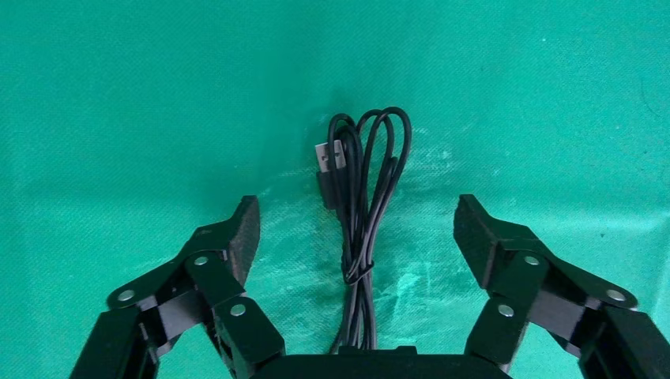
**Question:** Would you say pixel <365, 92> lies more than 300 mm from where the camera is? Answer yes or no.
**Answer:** No.

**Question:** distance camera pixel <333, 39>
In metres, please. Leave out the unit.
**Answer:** 0.154

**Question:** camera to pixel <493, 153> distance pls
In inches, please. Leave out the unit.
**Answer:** 7.0

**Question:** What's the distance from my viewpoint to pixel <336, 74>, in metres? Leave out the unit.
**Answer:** 0.159

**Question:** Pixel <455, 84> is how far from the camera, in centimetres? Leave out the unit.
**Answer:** 16.8

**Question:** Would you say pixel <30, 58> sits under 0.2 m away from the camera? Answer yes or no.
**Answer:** Yes.

